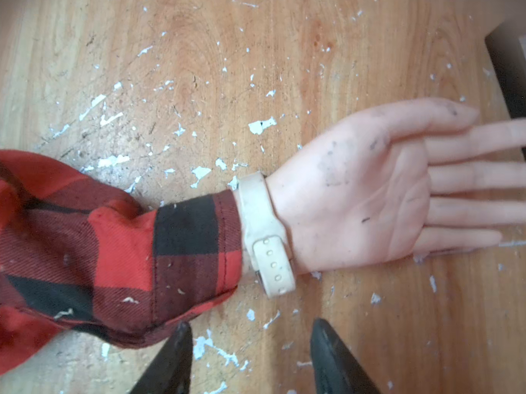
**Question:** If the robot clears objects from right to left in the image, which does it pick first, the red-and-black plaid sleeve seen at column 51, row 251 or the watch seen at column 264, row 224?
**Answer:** The watch

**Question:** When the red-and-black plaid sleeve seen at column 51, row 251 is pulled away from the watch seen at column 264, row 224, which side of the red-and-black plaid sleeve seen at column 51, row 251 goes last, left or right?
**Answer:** Right

